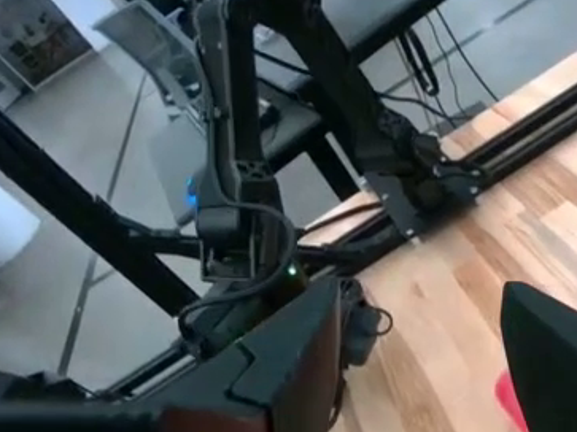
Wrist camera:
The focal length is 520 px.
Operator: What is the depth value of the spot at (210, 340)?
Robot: about 46.0 cm
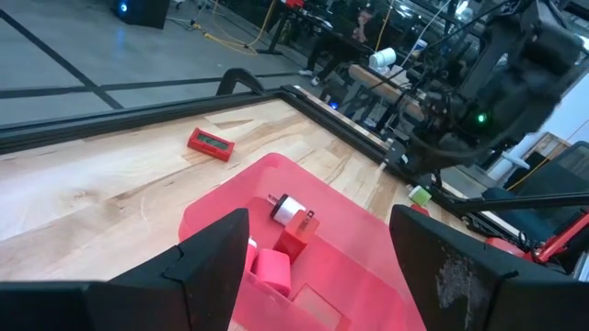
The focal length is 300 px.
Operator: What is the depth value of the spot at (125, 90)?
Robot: about 217.5 cm
